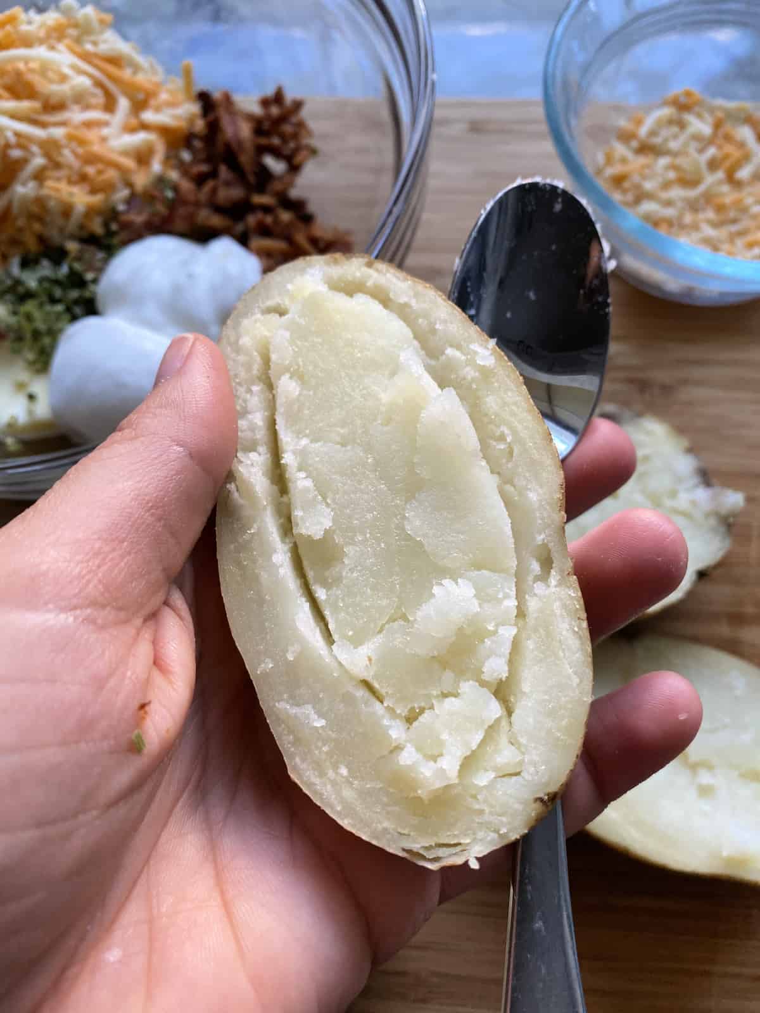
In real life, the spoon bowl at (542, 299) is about 6.2 cm long.
